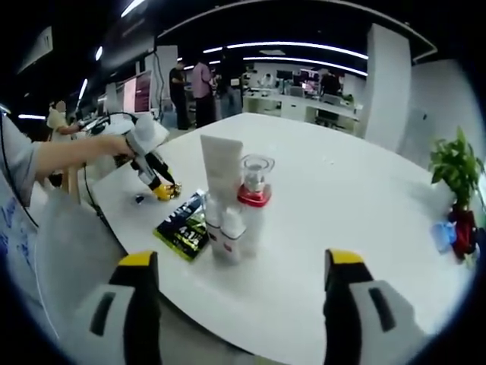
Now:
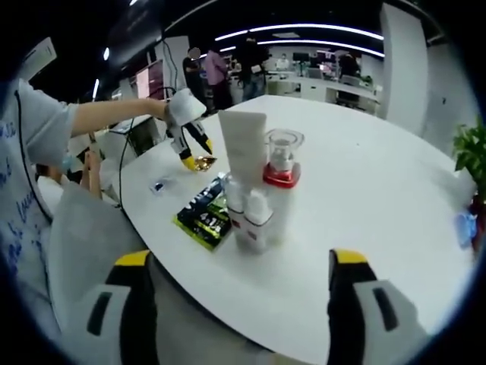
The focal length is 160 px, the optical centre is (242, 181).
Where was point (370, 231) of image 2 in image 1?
[340, 244]
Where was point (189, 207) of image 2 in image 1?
[169, 220]
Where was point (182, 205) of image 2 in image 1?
[162, 218]
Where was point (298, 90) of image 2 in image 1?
[279, 107]
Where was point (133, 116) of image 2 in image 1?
moved
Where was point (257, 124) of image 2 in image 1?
[234, 149]
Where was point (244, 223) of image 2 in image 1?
[221, 237]
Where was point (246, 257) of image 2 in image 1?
[222, 268]
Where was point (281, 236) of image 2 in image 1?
[254, 249]
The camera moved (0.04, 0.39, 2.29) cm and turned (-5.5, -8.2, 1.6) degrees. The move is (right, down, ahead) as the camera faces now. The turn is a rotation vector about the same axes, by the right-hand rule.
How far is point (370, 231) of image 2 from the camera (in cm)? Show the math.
In image 1: (340, 244)
Lens distortion: too large to triangulate
Depth: about 20.9 cm
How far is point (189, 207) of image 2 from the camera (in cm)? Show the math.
In image 1: (169, 220)
Lens distortion: too large to triangulate
Depth: about 31.0 cm
